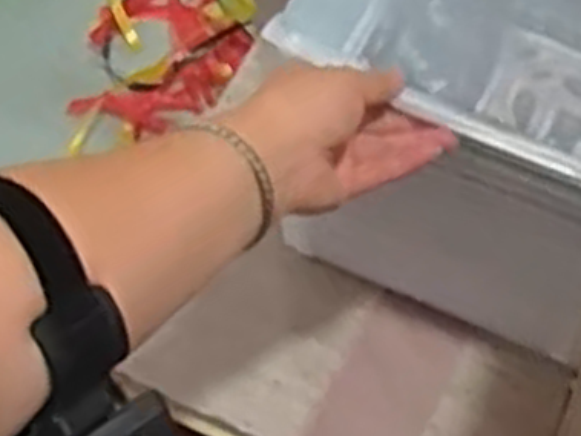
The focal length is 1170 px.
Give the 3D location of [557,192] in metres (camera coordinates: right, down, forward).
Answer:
(0.146, -0.014, 0.643)

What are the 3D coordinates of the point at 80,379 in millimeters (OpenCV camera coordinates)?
(-78, 60, 441)

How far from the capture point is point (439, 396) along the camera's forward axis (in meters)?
0.819

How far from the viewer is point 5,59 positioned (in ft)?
4.335

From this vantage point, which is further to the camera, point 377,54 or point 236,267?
point 236,267

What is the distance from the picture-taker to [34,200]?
0.438 metres

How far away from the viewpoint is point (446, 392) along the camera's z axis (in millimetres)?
820

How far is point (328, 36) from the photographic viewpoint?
0.628 m

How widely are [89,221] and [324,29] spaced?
22.8 centimetres

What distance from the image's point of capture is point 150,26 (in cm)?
130.9

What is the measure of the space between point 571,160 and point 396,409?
0.875 ft

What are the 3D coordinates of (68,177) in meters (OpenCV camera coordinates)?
(-0.088, -0.016, 0.463)

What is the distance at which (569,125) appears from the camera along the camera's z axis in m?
0.619

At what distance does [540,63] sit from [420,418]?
0.289 metres

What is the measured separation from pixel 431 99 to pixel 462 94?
0.016m

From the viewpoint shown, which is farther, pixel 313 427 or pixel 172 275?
pixel 313 427

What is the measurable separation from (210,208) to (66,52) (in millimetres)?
874

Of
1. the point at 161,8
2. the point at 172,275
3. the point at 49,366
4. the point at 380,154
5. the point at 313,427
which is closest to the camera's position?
the point at 49,366

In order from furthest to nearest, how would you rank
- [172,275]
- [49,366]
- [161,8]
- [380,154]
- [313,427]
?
[161,8] > [313,427] > [380,154] > [172,275] > [49,366]

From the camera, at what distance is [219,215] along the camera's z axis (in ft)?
1.620

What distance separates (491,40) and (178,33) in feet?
2.307

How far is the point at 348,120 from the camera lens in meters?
0.570

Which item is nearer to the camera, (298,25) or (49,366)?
(49,366)
